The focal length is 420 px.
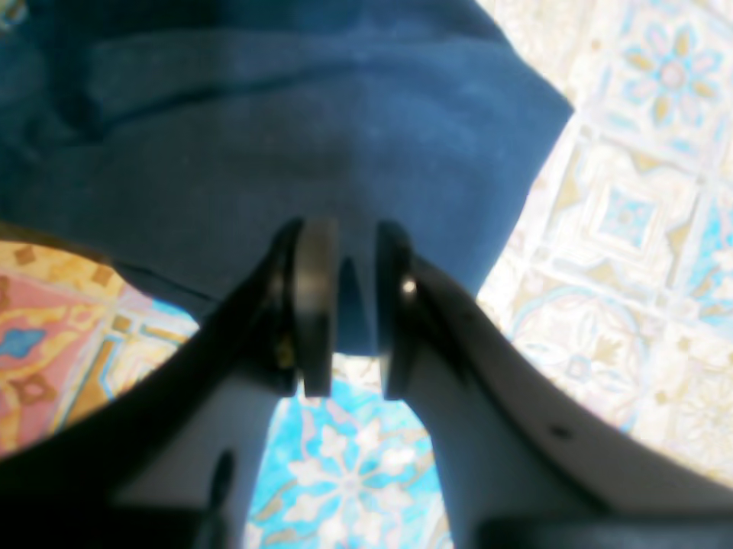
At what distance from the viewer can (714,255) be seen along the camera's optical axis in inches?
9.65

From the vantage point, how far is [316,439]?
19.7cm

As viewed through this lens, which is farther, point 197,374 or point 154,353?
point 154,353

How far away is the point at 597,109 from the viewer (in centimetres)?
23.6

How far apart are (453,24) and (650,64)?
12.3 centimetres

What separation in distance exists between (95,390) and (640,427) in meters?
0.27

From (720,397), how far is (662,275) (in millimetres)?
76

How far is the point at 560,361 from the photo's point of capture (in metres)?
0.22

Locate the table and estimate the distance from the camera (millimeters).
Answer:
(699, 229), 244 millimeters

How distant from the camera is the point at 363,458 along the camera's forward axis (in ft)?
0.66

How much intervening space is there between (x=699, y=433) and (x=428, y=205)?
199 millimetres

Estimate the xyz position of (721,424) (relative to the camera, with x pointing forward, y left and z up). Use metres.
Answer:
(0.239, -0.196, -0.083)

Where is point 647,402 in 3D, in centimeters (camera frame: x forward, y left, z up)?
(23.1, -15.0, -6.9)

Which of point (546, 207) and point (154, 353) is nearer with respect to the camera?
point (154, 353)

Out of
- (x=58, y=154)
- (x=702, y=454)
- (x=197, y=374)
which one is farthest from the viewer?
(x=702, y=454)

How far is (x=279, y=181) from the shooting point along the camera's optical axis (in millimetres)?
182

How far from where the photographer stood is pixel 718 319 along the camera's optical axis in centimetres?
24.3

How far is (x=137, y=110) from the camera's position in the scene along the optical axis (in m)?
0.17
